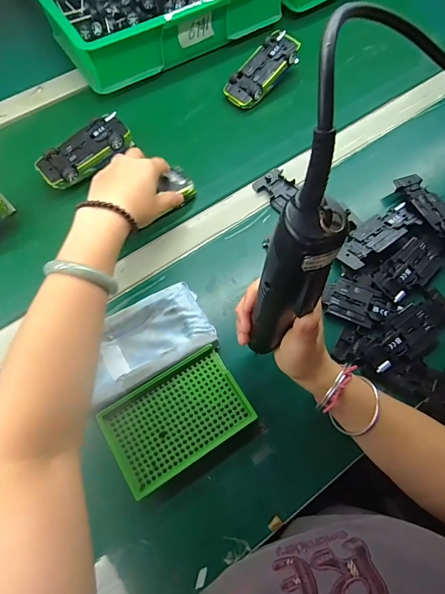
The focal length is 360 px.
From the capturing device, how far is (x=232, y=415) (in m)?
0.370

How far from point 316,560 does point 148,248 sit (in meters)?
0.360

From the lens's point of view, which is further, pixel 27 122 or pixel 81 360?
pixel 27 122

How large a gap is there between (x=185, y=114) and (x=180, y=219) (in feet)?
0.656

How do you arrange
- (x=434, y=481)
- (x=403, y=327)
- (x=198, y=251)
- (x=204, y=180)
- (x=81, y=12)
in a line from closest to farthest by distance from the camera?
(x=434, y=481) → (x=403, y=327) → (x=198, y=251) → (x=204, y=180) → (x=81, y=12)

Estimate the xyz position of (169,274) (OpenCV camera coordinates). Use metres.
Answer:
(-0.066, -0.028, 0.444)

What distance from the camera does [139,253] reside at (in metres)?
0.454

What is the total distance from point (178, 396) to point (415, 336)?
0.885 ft

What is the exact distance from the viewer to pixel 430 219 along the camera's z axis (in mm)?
453

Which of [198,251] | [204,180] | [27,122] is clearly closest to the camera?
[198,251]

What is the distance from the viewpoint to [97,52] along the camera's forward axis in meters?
0.498

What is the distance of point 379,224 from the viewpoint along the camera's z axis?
1.491 feet

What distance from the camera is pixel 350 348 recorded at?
0.404 m

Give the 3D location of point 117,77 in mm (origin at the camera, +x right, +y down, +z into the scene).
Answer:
(-159, -333, 541)

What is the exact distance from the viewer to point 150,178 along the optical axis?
1.236ft

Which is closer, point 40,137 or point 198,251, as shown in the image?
point 198,251

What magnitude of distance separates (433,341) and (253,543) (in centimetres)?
28.8

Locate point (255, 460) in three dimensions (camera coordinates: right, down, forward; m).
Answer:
(0.035, 0.170, 0.371)

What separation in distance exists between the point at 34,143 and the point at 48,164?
316 millimetres

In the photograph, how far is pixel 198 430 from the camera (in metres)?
0.366

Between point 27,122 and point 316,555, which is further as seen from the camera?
point 27,122

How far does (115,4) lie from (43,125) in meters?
0.283

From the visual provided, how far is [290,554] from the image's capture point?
0.243m
